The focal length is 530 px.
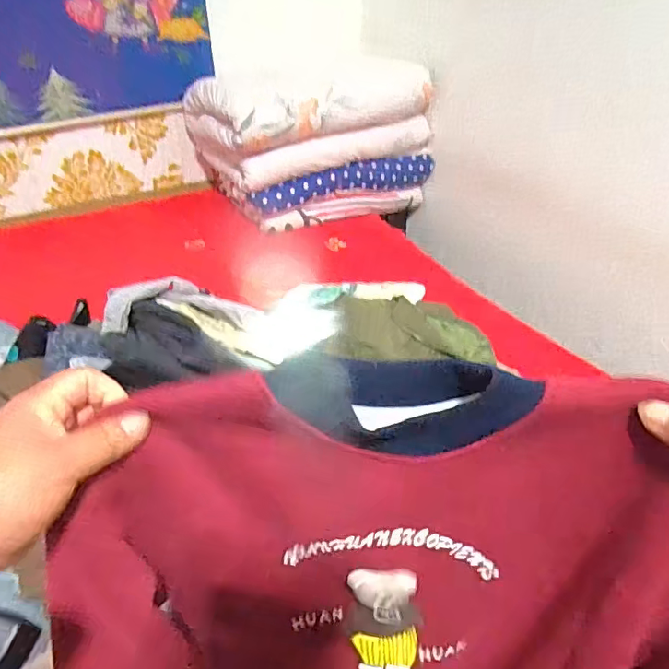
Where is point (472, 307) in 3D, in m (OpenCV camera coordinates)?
(0.351, -0.069, 1.341)

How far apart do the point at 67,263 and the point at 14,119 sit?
0.503m

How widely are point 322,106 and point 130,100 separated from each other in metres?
0.664

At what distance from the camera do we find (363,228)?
5.797 feet

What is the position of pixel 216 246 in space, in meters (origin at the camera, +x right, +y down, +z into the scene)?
(-0.374, -0.278, 1.663)

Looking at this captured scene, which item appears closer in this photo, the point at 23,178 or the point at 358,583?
the point at 358,583

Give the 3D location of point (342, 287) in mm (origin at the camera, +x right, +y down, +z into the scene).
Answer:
(18, -107, 1206)

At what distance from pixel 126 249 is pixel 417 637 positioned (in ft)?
4.785

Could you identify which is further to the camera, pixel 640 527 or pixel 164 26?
pixel 164 26

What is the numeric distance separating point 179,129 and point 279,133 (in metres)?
0.547

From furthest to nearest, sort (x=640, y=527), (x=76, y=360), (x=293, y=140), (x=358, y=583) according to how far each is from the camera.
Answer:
(x=293, y=140) → (x=76, y=360) → (x=358, y=583) → (x=640, y=527)

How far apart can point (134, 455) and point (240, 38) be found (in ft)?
5.809

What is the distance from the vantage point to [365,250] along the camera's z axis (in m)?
1.597

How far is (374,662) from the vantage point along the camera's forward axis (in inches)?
15.83

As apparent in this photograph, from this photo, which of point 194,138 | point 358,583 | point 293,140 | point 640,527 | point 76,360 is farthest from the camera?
point 194,138

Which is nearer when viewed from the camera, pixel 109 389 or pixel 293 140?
pixel 109 389

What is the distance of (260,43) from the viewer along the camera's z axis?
68.84 inches

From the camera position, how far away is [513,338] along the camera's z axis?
124.0cm

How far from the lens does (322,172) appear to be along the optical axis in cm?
166.6

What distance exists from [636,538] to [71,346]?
0.901 meters

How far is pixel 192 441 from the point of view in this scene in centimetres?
32.2

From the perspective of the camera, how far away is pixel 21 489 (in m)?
0.254

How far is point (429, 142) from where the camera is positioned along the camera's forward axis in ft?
6.080
